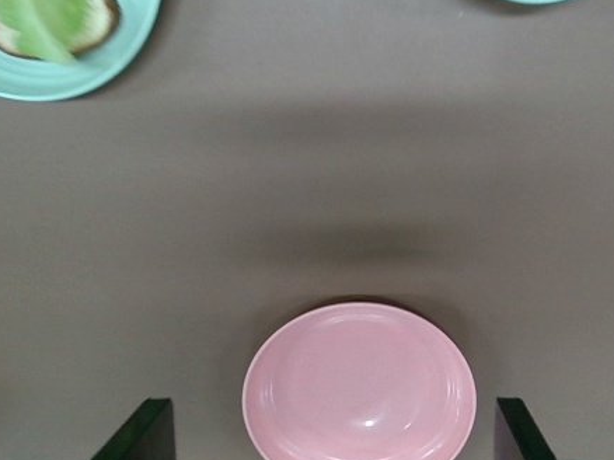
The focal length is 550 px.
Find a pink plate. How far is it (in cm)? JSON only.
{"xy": [358, 401], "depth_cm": 48.1}
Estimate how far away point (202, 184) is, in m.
0.424
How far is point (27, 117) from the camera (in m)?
0.407
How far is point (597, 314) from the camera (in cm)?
46.0
